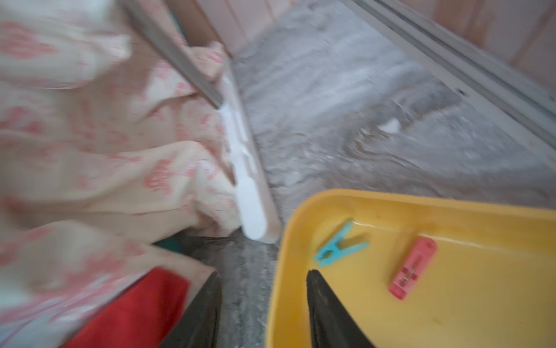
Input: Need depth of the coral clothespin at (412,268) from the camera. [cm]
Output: 18.0 centimetres
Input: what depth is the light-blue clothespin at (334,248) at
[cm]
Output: 21.4 centimetres
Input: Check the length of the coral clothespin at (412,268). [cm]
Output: 6.1 centimetres
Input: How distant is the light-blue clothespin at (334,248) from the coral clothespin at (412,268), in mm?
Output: 69 millimetres
